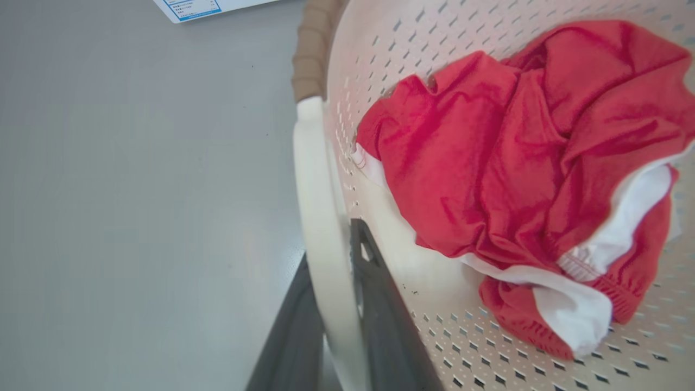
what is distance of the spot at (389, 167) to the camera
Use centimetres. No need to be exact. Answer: Maybe 19 centimetres.
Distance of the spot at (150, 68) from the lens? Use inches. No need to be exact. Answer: Looks like 8 inches.
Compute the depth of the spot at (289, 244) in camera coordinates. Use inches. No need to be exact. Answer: It's 8 inches away.
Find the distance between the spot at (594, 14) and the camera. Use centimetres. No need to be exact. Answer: That's 16 centimetres.
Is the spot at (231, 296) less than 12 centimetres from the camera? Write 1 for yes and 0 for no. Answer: 0
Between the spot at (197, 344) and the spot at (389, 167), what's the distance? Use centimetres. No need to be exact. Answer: I'd say 21 centimetres.
